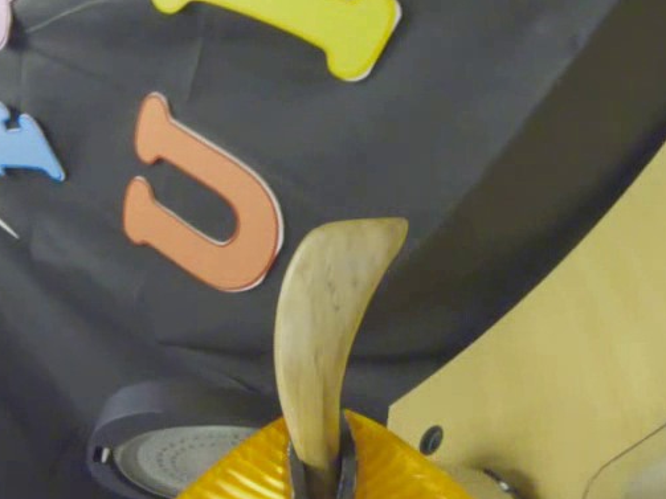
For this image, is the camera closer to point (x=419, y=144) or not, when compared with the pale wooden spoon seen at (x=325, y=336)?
No
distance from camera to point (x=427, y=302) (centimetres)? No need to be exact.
73cm
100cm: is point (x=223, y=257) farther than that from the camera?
No
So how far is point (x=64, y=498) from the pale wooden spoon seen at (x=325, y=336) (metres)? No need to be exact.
0.98m
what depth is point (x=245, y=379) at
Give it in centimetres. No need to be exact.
109cm
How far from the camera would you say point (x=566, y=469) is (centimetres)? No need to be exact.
35cm
